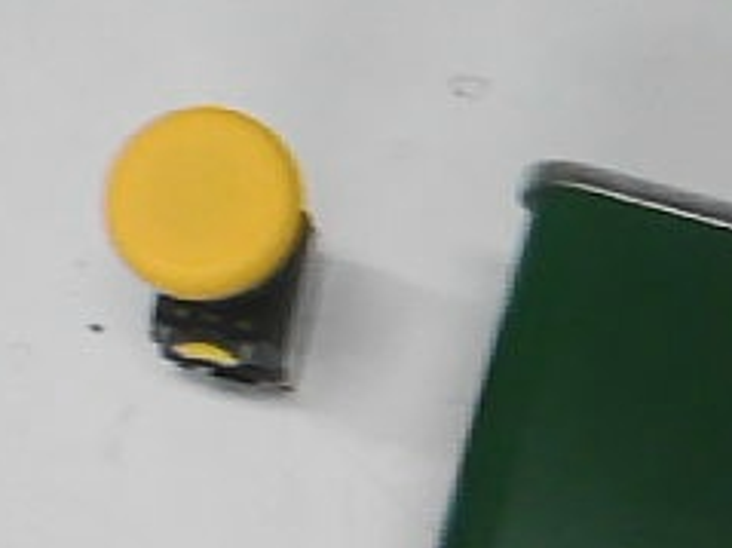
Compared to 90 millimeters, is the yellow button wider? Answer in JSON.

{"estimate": false}

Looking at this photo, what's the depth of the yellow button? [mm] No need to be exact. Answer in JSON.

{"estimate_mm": 279}

